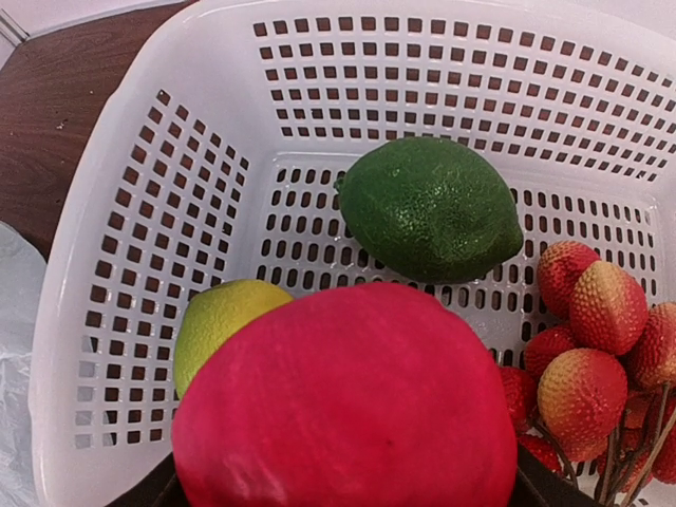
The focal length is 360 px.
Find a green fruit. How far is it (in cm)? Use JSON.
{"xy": [426, 205], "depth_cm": 13.8}
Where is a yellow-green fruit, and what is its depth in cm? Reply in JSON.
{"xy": [224, 308], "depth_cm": 13.1}
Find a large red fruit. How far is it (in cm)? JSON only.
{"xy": [357, 396], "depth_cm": 6.1}
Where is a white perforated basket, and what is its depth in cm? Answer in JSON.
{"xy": [228, 131], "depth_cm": 18.5}
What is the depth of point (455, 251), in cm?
13.8
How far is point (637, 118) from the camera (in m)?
0.14
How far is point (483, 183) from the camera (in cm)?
13.8
